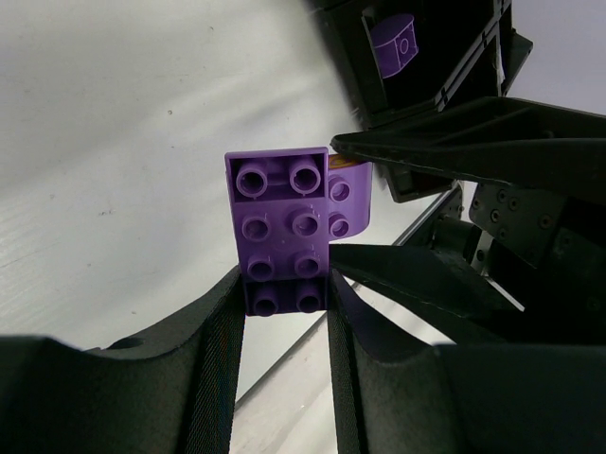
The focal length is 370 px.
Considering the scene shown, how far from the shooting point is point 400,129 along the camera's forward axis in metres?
0.158

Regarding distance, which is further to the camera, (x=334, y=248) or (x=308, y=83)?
(x=308, y=83)

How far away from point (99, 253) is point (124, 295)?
3.7 centimetres

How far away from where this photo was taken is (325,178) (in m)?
0.116

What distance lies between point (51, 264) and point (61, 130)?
0.256 feet

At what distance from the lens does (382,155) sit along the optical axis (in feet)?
0.448

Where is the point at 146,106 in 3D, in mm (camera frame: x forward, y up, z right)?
(232, 78, -98)

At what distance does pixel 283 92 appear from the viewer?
0.311m

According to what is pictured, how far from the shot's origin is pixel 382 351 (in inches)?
2.74

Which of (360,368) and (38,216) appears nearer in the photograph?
(360,368)

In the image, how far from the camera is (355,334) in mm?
82

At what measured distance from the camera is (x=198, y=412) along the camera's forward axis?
7.9 centimetres

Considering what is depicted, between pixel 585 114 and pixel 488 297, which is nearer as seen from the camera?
pixel 585 114

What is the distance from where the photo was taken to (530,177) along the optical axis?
11.5cm

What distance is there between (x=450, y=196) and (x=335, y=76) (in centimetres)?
36.1

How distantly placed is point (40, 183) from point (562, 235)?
0.250m

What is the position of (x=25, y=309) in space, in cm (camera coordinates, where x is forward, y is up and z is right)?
(21.2, -4.7, -16.0)
